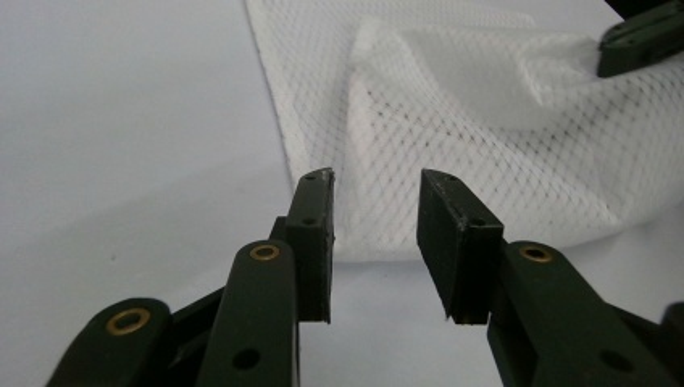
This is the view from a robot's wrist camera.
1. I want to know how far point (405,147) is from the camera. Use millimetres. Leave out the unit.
188
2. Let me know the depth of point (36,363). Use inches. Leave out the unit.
4.6
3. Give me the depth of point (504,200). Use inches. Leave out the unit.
7.6
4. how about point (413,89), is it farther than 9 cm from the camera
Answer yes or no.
Yes.
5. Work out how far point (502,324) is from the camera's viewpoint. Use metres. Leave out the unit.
0.074
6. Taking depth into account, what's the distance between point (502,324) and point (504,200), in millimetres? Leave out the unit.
134
